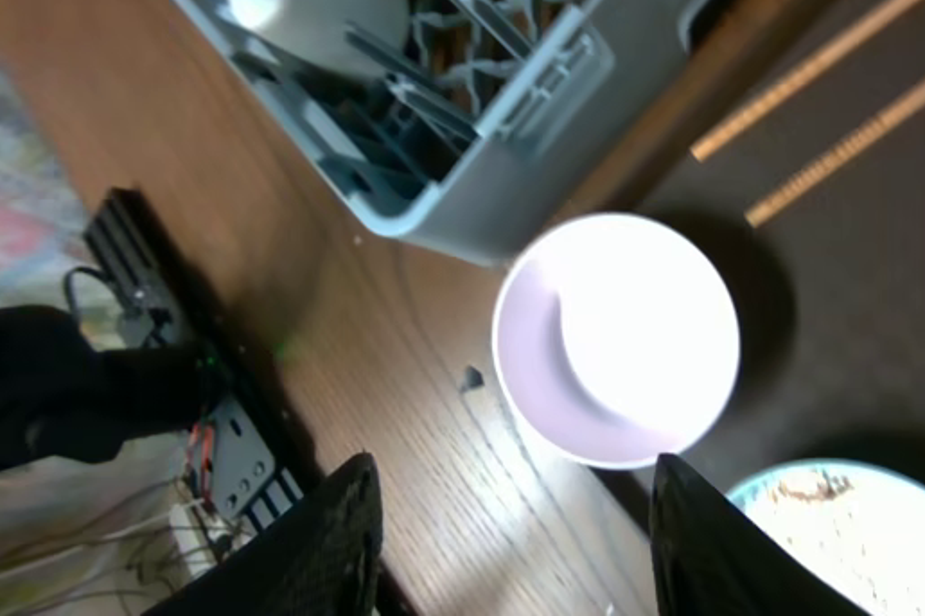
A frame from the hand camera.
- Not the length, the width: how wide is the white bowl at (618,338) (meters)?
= 0.121
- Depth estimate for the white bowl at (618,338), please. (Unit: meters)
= 0.322
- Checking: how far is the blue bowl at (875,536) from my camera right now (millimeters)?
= 257
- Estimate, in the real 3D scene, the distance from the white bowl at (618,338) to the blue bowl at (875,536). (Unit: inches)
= 5.8
